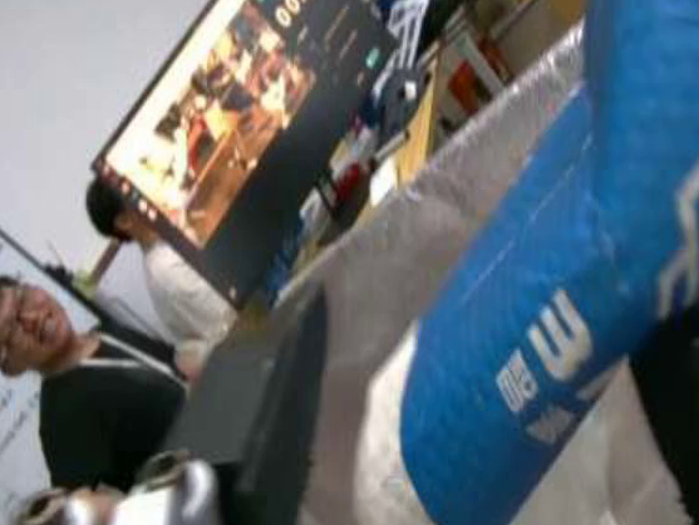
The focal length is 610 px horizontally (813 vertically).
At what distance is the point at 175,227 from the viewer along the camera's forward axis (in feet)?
4.348

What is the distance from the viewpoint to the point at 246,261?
1390 millimetres

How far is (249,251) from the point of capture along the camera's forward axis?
138.9cm

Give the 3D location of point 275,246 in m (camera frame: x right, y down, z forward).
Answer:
(-0.162, -0.026, 1.406)

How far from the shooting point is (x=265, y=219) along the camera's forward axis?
54.84 inches

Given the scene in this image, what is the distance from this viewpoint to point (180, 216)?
1334 millimetres

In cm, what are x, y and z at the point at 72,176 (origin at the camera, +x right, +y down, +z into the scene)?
(-125.8, -29.5, 294.4)

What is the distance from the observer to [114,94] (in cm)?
325.2

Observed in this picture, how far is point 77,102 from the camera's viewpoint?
121.61 inches

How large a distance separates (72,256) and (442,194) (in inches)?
109.57

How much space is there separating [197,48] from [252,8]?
0.438ft

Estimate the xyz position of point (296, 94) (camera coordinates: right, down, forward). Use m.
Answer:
(-0.113, -0.280, 1.384)

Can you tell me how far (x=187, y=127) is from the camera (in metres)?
1.326

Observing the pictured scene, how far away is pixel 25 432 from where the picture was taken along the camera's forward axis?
95.39 inches
